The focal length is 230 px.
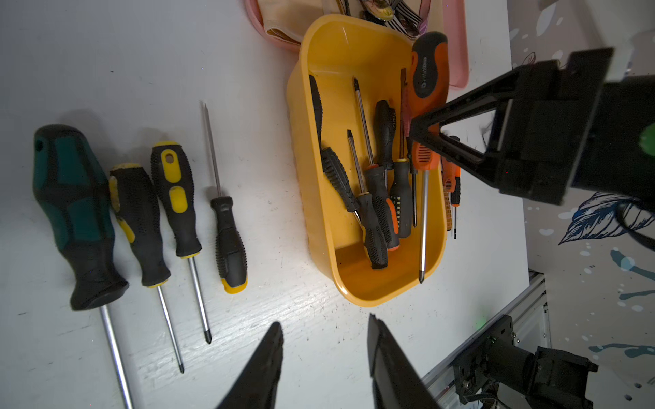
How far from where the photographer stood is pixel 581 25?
491 millimetres

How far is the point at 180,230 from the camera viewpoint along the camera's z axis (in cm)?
17.3

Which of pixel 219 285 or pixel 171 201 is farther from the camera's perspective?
pixel 219 285

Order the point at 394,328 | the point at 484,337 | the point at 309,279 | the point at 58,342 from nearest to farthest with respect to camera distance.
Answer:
the point at 58,342, the point at 309,279, the point at 394,328, the point at 484,337

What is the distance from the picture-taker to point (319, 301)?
253 mm

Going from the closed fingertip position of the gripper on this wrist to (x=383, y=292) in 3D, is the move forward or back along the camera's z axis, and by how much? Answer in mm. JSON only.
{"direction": "forward", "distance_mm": 125}

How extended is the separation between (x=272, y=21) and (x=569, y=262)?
0.785 meters

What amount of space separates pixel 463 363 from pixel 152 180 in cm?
49.3

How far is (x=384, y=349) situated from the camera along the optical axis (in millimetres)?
75

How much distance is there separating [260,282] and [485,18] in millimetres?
619

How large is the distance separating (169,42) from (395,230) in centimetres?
27.2

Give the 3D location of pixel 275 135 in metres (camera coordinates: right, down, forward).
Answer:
(-0.051, -0.061, 0.230)

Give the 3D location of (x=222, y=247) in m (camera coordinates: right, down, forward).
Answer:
(-0.084, 0.036, 0.186)

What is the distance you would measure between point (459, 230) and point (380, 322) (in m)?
0.376

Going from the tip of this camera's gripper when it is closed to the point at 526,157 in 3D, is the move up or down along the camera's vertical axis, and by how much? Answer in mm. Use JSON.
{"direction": "up", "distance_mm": 69}

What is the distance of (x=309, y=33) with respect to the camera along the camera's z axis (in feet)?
0.589

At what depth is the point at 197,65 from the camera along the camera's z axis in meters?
0.196

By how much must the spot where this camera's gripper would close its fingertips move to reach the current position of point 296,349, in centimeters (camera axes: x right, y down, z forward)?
(-3.0, 9.5, 14.3)

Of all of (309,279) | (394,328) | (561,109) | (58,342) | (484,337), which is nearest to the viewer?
(561,109)

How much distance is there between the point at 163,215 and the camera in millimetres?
181

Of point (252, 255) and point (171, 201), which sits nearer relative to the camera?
point (171, 201)

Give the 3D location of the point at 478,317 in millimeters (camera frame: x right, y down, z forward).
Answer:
(284, 204, 426)

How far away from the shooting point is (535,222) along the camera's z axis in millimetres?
597

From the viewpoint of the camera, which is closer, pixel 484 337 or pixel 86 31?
pixel 86 31

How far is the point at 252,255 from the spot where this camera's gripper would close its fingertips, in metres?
0.140

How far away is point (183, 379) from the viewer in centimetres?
18.6

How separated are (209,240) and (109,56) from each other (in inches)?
5.75
